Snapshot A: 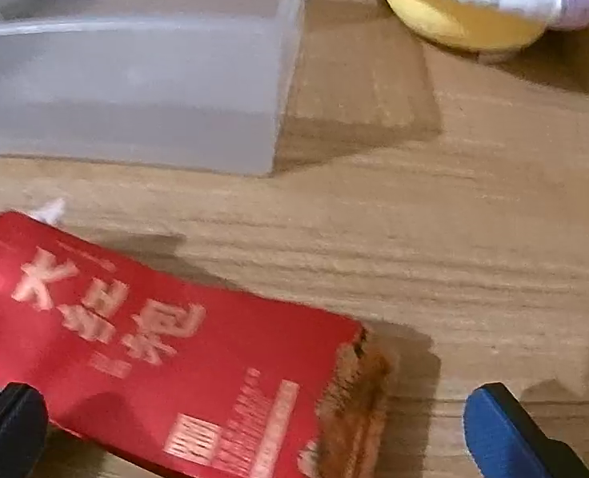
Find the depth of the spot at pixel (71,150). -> 21 centimetres
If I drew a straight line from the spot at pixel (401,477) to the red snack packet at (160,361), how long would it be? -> 8 centimetres
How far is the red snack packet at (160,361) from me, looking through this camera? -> 12 centimetres
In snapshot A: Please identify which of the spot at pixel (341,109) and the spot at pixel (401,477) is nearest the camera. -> the spot at pixel (401,477)
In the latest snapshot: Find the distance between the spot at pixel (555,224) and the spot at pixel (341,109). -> 12 centimetres
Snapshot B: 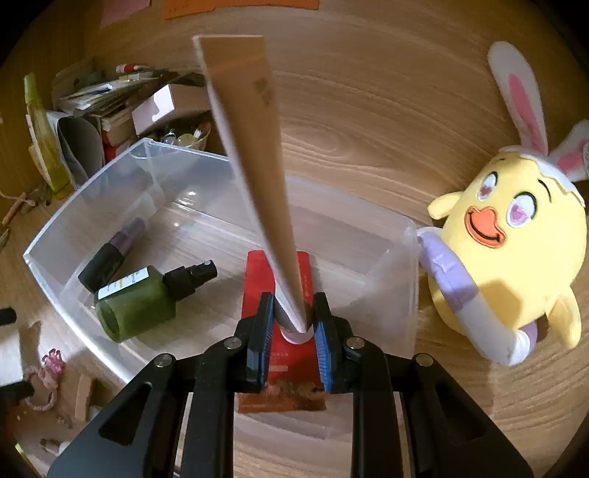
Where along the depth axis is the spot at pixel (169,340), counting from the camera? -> 14 centimetres
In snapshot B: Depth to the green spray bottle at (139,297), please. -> 12 centimetres
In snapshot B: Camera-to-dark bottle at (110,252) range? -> 15 centimetres
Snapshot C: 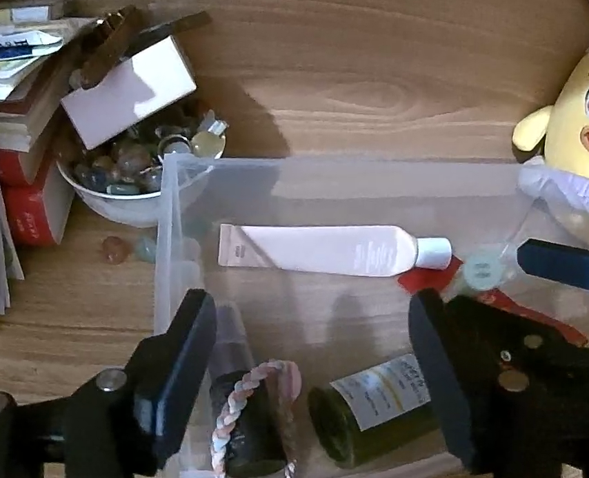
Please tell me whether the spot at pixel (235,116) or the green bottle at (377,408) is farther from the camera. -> the spot at pixel (235,116)
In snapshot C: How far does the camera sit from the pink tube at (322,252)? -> 25 centimetres
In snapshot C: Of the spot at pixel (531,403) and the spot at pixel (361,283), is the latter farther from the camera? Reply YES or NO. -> YES
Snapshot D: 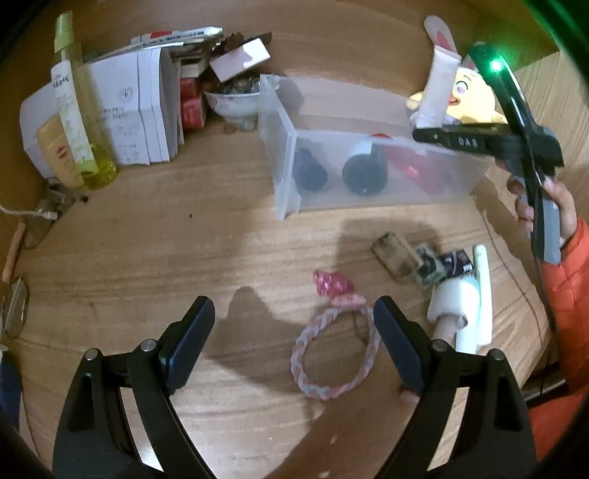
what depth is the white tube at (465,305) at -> 11 centimetres
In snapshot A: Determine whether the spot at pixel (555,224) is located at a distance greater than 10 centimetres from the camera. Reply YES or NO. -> YES
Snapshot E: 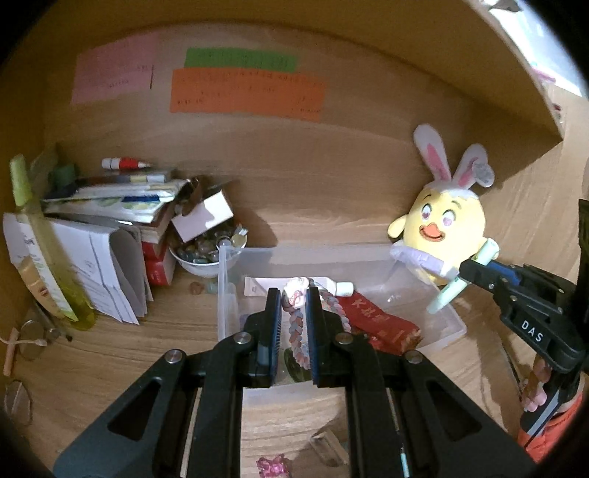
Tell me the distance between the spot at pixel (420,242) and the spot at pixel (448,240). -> 5 centimetres
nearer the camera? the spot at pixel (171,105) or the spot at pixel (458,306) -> the spot at pixel (171,105)
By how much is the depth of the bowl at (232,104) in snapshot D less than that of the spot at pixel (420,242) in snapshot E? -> 9 centimetres
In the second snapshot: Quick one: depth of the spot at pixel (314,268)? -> 20 centimetres
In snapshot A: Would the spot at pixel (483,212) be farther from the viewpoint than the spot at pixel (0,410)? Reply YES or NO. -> YES
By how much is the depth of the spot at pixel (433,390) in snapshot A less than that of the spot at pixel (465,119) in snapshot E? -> 16 centimetres
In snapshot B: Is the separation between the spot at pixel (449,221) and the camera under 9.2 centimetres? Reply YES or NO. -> NO
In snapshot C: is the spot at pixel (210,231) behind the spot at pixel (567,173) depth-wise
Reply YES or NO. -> NO
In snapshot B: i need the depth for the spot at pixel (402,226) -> 15 centimetres
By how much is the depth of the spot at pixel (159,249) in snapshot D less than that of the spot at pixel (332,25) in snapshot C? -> 12 centimetres
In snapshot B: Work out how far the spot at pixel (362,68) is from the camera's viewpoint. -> 16 centimetres
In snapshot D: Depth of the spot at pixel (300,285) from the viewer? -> 15 centimetres
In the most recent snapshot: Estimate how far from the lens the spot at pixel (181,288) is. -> 28 centimetres
